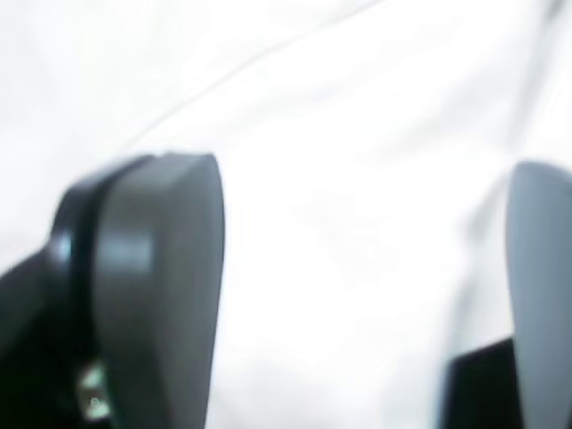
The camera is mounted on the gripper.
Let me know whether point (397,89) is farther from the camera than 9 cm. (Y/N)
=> Y
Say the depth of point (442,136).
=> 20.5 cm
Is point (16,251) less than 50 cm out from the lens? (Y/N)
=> Y
